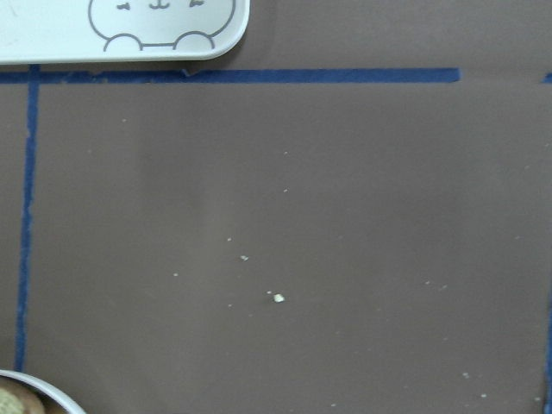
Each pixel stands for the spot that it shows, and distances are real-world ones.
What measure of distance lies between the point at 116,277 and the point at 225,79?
0.174 meters

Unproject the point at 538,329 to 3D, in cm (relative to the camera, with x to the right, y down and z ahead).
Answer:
(17.6, 8.3, 26.8)

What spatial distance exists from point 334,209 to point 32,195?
0.241 meters

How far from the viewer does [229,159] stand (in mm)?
298

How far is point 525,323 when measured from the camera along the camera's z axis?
26.9 centimetres

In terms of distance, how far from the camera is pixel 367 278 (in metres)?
0.284

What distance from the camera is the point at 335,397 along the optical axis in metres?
0.288

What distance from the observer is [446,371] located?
0.277m

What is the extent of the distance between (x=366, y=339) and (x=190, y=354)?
13.2 centimetres

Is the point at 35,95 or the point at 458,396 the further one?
the point at 35,95

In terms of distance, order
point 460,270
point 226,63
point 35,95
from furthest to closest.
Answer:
point 35,95, point 226,63, point 460,270

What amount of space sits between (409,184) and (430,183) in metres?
0.014

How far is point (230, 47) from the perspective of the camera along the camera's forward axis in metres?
0.291

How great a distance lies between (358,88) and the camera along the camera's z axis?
28.3 cm

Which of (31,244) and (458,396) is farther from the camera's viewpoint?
(31,244)

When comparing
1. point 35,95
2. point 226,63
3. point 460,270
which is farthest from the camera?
point 35,95

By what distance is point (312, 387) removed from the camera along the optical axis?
290mm

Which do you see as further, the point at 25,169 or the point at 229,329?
the point at 25,169

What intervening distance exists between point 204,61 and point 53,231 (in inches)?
7.12

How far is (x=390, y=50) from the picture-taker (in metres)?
0.280

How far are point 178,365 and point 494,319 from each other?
0.231 m

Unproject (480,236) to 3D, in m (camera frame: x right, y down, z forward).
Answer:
(0.139, 0.021, 0.273)

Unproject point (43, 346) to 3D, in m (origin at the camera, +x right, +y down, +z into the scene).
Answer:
(-0.189, 0.114, 0.322)
